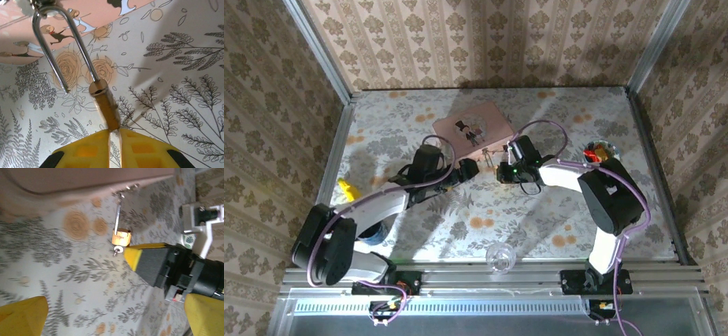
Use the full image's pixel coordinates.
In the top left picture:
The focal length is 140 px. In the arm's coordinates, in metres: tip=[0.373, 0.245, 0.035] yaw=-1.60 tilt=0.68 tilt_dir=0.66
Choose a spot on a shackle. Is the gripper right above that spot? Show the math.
Shackle: pixel (80, 46)
Going straight down, the gripper lands at: (126, 128)
Error right in the image ≈ -0.013 m
Error up in the image ≈ 0.059 m
Image right, in the arm's axes = (cos(yaw), sin(yaw)) = (cos(-1.60), sin(-1.60)) = (-0.029, -1.000)
Image up, in the arm's axes = (-sin(yaw), cos(yaw)) = (1.000, -0.029)
Move = error right · image right + error up · image up = -0.013 · (-0.029, -1.000) + 0.059 · (1.000, -0.029) = (0.059, 0.011) m
New position = tip + move = (0.373, 0.245) + (0.059, 0.011) = (0.432, 0.256) m
Length of the move = √(0.059² + 0.011²) = 0.060 m
Lined up (within 0.02 m)? 0.060 ≥ 0.02, so no
